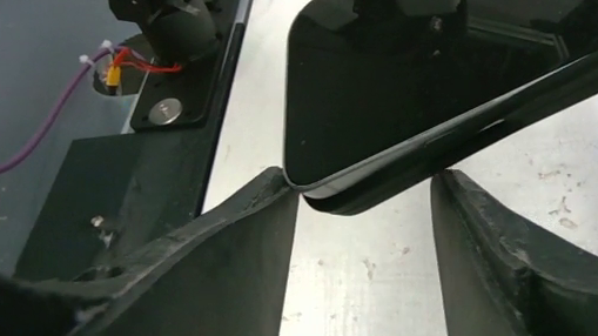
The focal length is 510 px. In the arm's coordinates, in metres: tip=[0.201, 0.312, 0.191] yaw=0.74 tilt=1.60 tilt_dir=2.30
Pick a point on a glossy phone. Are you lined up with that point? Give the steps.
Glossy phone: at (408, 71)
Going straight down, the gripper lands at: (363, 179)
Gap right in the image ≈ 0.017 m
Gap up in the image ≈ 0.005 m
Image right, in the arm's axes = (cos(yaw), sin(yaw)) = (cos(0.74), sin(0.74)) = (0.738, 0.674)
Image up, in the arm's axes = (-sin(yaw), cos(yaw)) = (-0.674, 0.738)
Move = gap right × image right + gap up × image up = 0.017 × (0.738, 0.674) + 0.005 × (-0.674, 0.738) = (0.009, 0.015) m
Target = tip + move = (0.201, 0.312) + (0.009, 0.015) = (0.210, 0.327) m
Length of the move = √(0.009² + 0.015²) = 0.017 m
Lined up (within 0.02 m)? 0.017 < 0.02, so yes
